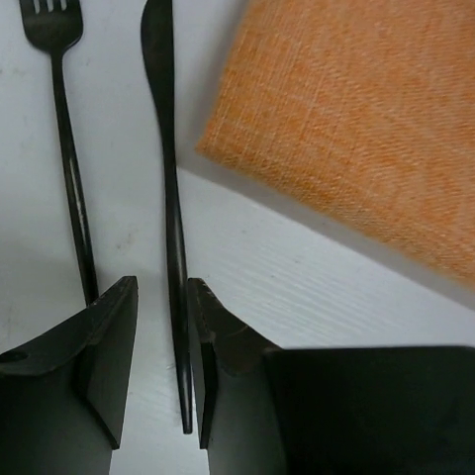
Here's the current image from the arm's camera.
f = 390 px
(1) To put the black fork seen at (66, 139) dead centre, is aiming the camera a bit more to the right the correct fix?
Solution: no
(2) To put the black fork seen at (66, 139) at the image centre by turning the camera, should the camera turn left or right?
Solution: left
